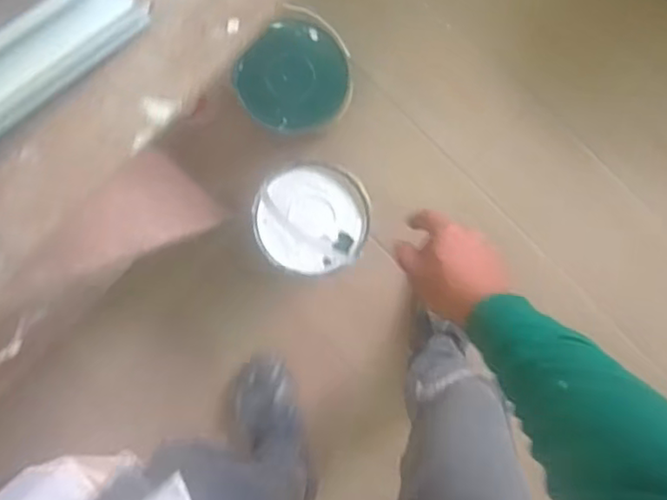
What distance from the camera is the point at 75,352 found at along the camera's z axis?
4.055 feet

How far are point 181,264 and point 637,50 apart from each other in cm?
93.9

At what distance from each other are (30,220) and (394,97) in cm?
81.6

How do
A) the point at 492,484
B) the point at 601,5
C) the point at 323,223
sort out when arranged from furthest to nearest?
the point at 601,5 > the point at 323,223 > the point at 492,484

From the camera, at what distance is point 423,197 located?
121.6 cm

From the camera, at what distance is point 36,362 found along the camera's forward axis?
1.21 metres

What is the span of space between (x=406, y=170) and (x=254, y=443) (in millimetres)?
531

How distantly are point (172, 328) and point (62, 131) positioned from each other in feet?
2.90

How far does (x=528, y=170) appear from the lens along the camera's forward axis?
122.4 cm

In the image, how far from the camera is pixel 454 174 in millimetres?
1203

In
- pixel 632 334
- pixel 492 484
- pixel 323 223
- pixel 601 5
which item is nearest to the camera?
pixel 492 484

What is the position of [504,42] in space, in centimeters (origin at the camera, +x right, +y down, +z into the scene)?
(32.0, -38.9, 114.0)

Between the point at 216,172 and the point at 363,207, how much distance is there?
0.36 meters

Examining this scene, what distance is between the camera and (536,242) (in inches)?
49.47

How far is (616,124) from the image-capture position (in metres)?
1.16

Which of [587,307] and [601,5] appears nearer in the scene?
[601,5]

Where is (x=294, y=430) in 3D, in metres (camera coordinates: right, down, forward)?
(-0.056, 0.295, 1.153)

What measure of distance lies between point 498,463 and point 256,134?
75.3cm

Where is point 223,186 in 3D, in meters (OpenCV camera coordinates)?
(-0.193, -0.122, 1.209)

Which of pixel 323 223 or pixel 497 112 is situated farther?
pixel 497 112

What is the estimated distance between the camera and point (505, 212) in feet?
4.08

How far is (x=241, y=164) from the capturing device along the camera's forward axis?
1199mm

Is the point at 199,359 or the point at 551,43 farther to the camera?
the point at 199,359
